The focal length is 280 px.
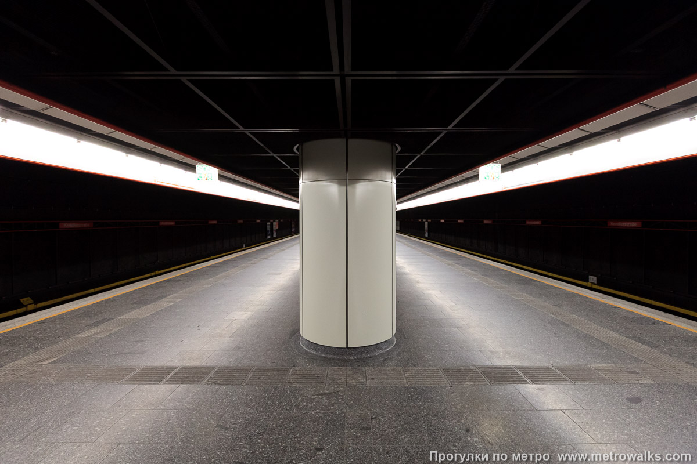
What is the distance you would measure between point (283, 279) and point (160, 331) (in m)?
4.58

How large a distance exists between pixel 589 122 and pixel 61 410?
6321 millimetres

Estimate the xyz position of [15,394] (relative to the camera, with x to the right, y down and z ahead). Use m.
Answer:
(-3.72, 1.82, 3.09)

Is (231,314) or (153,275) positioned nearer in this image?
(231,314)

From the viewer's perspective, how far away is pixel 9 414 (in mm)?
2764

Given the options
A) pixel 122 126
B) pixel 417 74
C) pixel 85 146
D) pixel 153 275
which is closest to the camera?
pixel 417 74

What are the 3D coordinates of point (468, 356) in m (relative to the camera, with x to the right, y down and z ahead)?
(1.75, 1.82, 4.04)

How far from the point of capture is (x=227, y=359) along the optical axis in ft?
12.9

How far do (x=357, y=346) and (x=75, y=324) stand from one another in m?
5.39

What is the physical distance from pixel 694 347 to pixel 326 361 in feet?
18.4

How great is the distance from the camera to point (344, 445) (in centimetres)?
242

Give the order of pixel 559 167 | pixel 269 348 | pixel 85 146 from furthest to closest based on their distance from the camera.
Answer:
pixel 559 167 > pixel 85 146 > pixel 269 348

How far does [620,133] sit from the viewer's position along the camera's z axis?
217 inches

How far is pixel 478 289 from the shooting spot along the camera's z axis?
26.7 feet

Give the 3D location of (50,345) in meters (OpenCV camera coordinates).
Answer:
(-4.65, 1.77, 4.32)

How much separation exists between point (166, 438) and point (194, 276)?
8374 millimetres

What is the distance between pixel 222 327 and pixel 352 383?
2.99 metres

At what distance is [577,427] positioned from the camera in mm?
2625

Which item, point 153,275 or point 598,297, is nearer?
point 598,297

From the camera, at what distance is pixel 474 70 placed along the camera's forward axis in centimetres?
241

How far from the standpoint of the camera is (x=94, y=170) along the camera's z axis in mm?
5195

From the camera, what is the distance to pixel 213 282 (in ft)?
29.6
